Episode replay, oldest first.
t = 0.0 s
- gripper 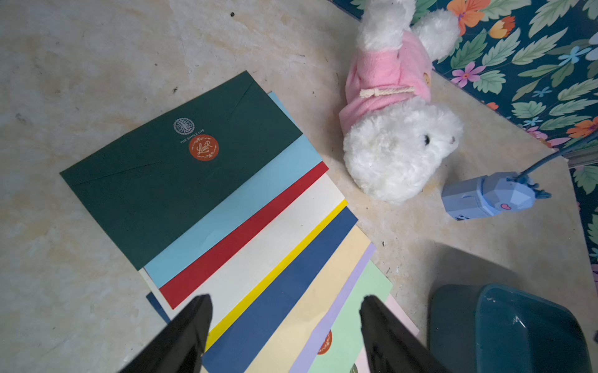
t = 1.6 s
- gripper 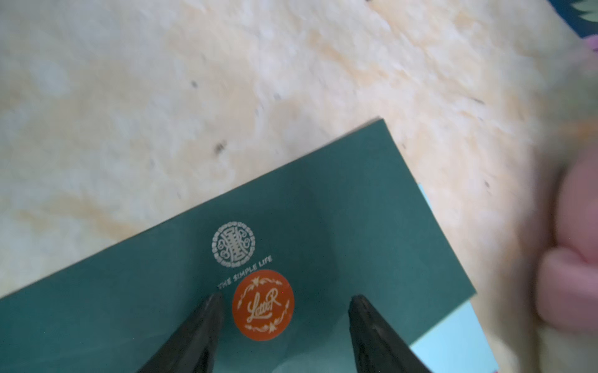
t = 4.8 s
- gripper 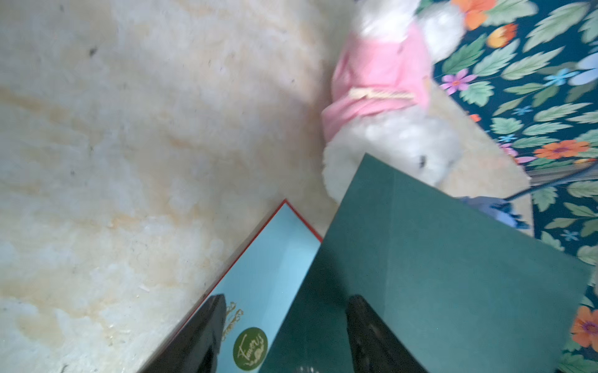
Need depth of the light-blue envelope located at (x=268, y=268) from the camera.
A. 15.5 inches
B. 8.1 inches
B
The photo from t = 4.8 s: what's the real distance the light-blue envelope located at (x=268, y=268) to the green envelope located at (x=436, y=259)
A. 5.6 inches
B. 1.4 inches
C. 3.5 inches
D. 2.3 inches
A
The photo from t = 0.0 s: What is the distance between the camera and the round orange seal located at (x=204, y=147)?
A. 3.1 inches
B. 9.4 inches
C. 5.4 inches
B
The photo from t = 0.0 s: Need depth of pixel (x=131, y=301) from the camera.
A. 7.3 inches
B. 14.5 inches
A
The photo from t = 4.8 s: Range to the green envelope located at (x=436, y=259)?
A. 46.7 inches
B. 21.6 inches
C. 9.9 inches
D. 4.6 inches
D
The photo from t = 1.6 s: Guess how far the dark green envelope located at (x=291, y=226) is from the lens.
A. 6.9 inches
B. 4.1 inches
B
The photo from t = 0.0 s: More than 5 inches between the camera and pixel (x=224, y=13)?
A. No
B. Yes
B
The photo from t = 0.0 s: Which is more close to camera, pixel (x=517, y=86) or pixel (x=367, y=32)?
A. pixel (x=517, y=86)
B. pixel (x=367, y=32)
B
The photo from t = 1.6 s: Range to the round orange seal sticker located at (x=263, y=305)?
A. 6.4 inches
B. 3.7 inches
B
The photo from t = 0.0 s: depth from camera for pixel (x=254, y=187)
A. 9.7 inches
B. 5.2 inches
A
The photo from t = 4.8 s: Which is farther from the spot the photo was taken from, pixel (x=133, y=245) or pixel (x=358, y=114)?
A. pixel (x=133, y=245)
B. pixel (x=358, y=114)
B
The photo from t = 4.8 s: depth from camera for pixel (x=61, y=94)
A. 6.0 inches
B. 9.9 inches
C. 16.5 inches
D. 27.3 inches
A
